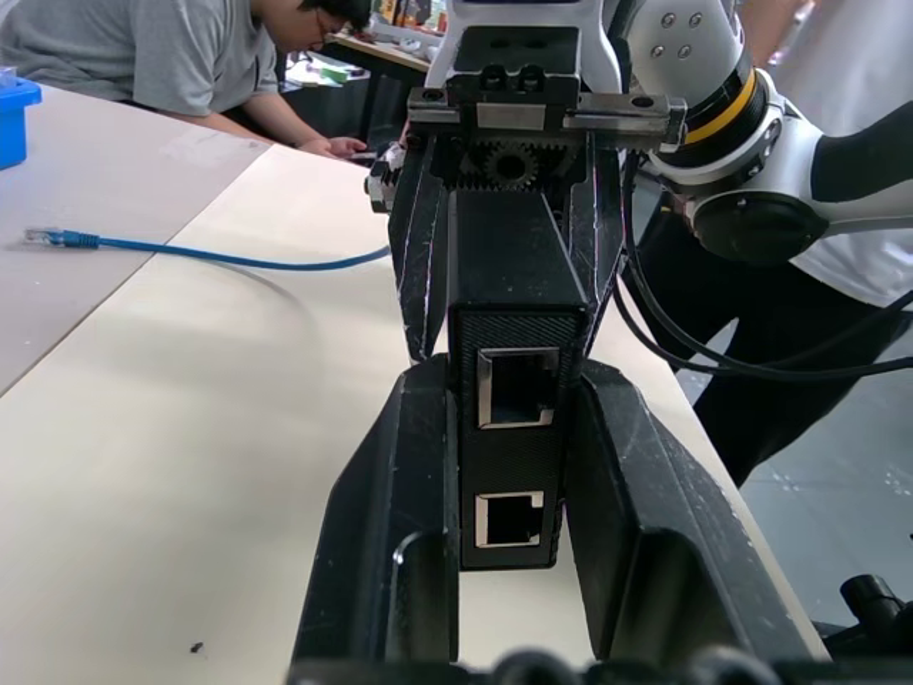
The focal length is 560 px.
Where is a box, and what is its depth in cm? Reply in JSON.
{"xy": [20, 93], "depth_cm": 41.4}
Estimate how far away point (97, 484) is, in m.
0.235
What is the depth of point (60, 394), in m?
0.270
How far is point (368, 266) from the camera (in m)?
0.453
